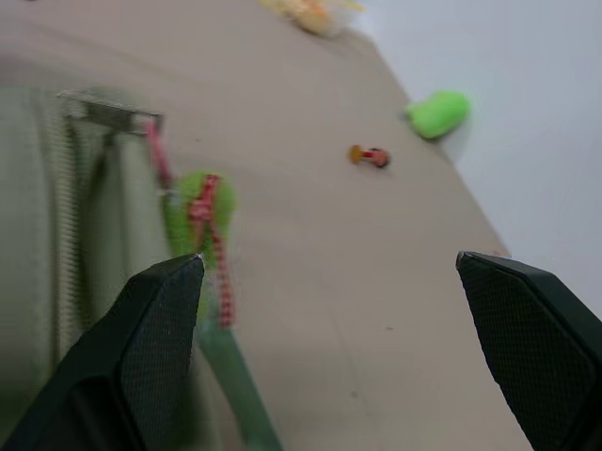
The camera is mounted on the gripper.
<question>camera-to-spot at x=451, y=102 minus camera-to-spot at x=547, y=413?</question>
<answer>approximately 0.569 metres</answer>
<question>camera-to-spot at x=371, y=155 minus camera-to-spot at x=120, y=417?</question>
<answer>approximately 0.430 metres</answer>
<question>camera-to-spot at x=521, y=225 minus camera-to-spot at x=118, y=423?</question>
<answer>approximately 0.517 metres</answer>
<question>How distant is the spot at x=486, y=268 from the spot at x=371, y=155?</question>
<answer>approximately 0.420 metres</answer>
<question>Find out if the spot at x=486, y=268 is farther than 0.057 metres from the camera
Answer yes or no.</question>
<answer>yes</answer>
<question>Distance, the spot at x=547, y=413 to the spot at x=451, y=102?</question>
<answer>approximately 0.659 metres</answer>
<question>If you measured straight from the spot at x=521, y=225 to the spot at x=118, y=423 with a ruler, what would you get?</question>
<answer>approximately 0.643 metres</answer>
